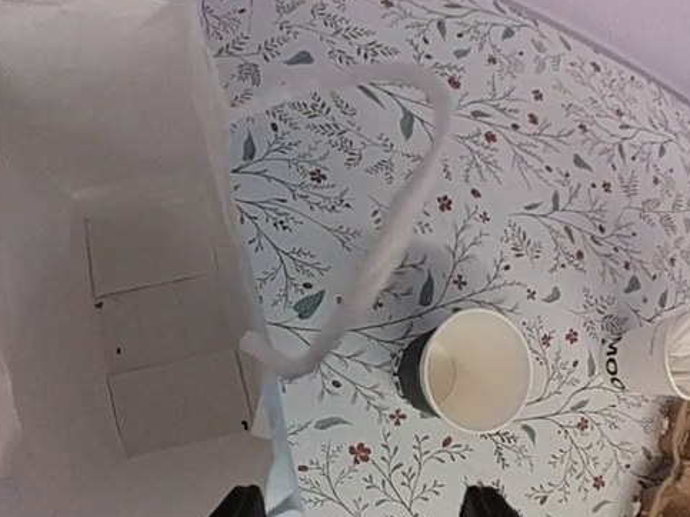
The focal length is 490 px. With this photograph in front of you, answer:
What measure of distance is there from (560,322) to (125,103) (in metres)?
0.446

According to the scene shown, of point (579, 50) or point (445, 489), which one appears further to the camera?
point (579, 50)

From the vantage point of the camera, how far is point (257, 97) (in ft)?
1.480

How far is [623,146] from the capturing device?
566 millimetres

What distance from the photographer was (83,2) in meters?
0.162

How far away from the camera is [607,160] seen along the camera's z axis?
1.804 ft

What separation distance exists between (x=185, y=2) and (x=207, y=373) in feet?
0.940

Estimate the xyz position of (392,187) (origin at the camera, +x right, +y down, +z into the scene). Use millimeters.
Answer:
(45, -68, 463)

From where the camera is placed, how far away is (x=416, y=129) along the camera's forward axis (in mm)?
486

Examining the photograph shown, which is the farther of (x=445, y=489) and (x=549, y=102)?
(x=549, y=102)

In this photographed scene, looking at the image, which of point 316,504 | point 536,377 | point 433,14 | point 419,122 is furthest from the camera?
point 433,14

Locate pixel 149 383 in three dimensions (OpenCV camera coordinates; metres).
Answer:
(-0.158, 0.100, 0.364)

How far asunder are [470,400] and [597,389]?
19.6 centimetres

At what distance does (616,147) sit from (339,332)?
0.444m

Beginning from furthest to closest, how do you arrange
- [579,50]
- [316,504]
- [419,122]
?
[579,50] → [419,122] → [316,504]

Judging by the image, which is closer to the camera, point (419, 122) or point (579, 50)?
point (419, 122)

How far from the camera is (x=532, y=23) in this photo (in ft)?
1.895

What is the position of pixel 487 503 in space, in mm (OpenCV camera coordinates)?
(26, 46, 80)

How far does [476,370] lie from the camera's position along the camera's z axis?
0.392m

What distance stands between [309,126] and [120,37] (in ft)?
0.920

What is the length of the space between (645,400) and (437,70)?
0.454 meters

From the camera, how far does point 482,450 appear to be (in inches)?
16.58

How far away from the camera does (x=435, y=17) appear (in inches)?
21.03
